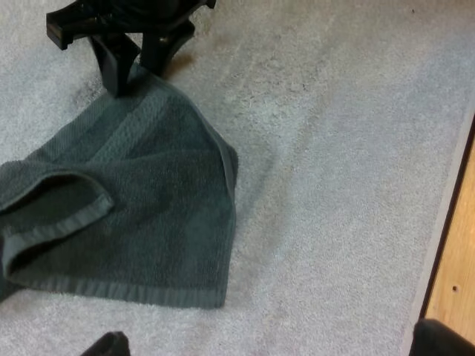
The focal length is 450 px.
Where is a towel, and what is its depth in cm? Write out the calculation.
Position in the image: (149, 201)
Endpoints: (113, 298), (121, 99)
Size in pixels = √((121 - 113)² + (298 - 99)²) = 199 px
Physical size ≈ 15.0 cm
Depth = focal length × physical size / size in pixels = 450 × 15.0 / 199 = 33.9 cm
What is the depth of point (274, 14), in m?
0.397
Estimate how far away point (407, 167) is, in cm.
33.8
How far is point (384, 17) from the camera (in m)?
0.395
